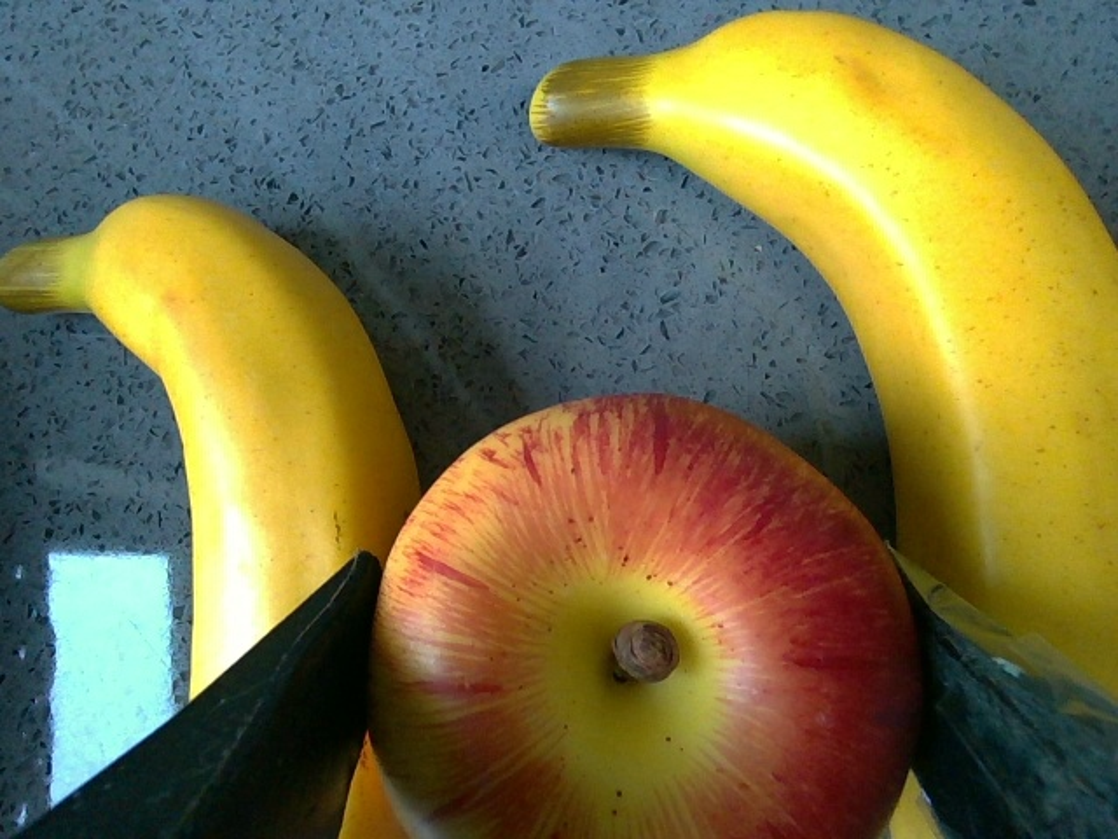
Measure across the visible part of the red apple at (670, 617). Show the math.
Real size ≈ 6.0 cm
Endpoints: (376, 617), (910, 617)
Size in the image = 910 − 376 = 534 px
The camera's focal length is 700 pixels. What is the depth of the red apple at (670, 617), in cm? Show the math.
Distance = focal length × real size / size in the image = 700 × 6.0 / 534 = 7.9 cm
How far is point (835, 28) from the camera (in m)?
0.124
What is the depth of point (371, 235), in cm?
16.1
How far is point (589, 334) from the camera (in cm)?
15.1
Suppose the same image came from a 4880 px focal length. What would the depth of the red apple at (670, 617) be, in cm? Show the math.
Distance = focal length × real size / size in the image = 4880 × 6.0 / 534 = 54.8 cm
